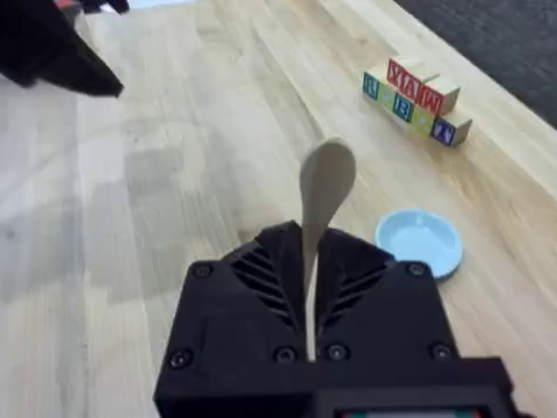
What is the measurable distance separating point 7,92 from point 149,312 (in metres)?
0.415

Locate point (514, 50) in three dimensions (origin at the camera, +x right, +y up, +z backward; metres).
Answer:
(1.361, 0.915, -2.350)

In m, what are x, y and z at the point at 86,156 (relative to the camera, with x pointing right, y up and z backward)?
(-0.215, 0.060, -0.492)

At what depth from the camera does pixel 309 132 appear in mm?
509

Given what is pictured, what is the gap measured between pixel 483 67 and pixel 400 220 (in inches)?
87.48

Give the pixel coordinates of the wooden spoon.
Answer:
[325,175]

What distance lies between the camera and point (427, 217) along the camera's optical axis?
40.1 centimetres

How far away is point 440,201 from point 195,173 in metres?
0.261

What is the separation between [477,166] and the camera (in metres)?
0.460

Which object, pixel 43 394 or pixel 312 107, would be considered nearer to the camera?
pixel 43 394

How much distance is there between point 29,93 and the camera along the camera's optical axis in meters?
0.580

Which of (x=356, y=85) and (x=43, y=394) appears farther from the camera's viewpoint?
(x=356, y=85)

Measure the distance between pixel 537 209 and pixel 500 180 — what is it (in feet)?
0.161

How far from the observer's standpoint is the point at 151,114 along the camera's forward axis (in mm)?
542

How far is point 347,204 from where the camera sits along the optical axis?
42.9cm

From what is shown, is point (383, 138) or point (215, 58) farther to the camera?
point (215, 58)

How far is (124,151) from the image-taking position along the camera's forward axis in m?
0.496

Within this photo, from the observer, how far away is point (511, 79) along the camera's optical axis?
214.3cm
